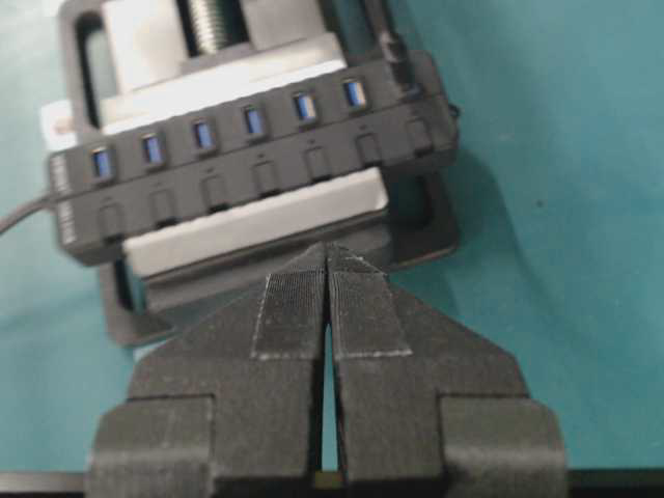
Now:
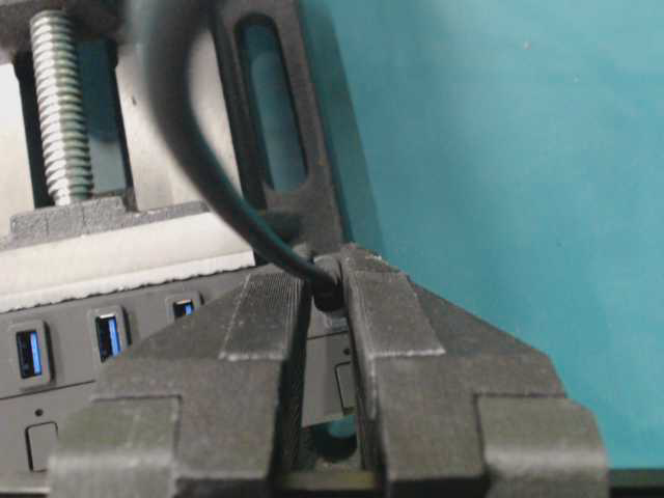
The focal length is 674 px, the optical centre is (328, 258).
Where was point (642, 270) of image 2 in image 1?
[640, 82]
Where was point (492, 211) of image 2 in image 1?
[516, 54]
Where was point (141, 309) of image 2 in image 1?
[269, 101]
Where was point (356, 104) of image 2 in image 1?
out of view
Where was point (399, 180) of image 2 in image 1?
[442, 41]
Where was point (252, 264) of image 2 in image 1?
[343, 67]
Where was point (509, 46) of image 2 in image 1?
out of view
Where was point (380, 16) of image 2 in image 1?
out of view
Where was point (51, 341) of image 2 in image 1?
[212, 126]
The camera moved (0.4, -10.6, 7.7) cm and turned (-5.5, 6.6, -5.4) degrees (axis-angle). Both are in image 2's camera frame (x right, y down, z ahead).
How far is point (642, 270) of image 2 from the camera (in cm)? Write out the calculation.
In image 1: (640, 82)
Lens distortion: small
With the camera's turn undone = (640, 82) rotated by (5.5, -6.6, 5.4) degrees = (575, 47)
Parallax in y = 47 - 270 = -223 px
Pixels from centre = 47 - 258 = -211 px
Depth = (focal length × move down - pixels from centre × move ahead) / parallax = (674 × (-10.6) - (-211) × 7.7) / (-223) = (-7144.4 - (-1624.7)) / (-223) = -5519.7 / (-223) = 24.8 cm
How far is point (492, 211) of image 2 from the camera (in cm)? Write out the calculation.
In image 1: (516, 54)
Lens distortion: small
With the camera's turn undone = (516, 54) rotated by (5.5, -6.6, 5.4) degrees = (461, 3)
Parallax in y = 3 - 211 = -208 px
Pixels from centre = 3 - 258 = -255 px
Depth = (focal length × move down - pixels from centre × move ahead) / parallax = (674 × (-10.6) - (-255) × 7.7) / (-208) = (-7144.4 - (-1963.5)) / (-208) = -5180.9 / (-208) = 24.9 cm
